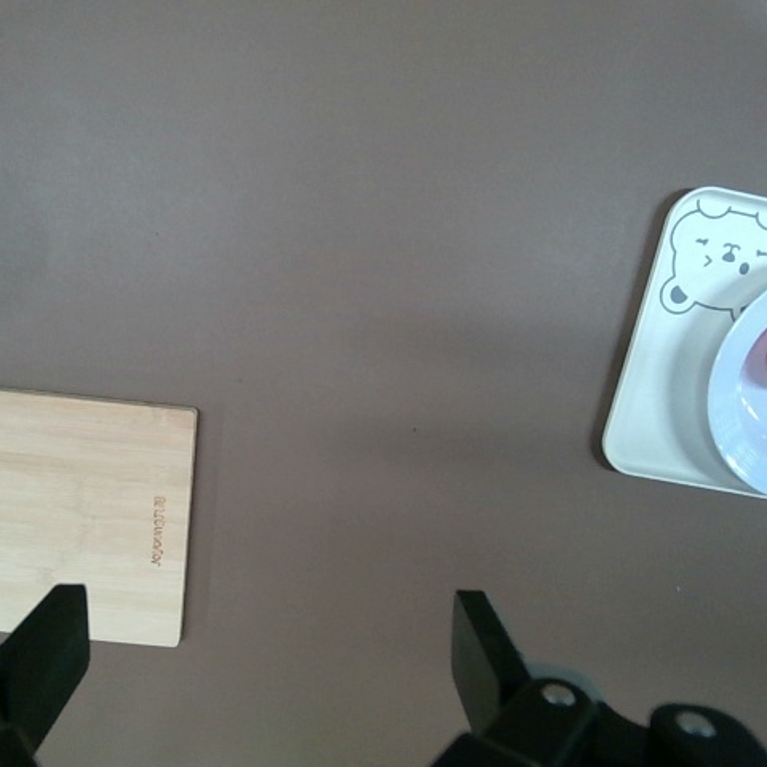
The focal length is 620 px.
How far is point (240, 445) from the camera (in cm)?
57.6
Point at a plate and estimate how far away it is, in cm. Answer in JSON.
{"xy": [761, 422], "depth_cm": 58.6}
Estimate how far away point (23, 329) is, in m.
0.55
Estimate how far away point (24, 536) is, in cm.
57.4
